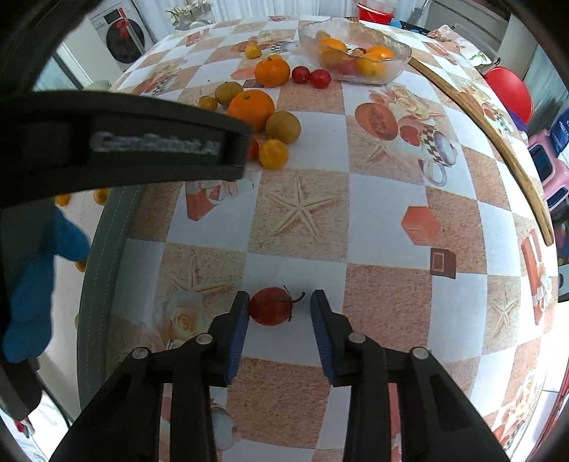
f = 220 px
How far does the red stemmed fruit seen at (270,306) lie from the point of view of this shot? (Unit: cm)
About 11 centimetres.
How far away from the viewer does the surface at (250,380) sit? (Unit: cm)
About 12 centimetres.
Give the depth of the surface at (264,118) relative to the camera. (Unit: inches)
About 6 inches.
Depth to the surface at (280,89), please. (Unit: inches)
About 7 inches.
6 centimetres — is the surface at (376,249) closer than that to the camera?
No.
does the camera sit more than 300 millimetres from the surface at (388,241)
No.
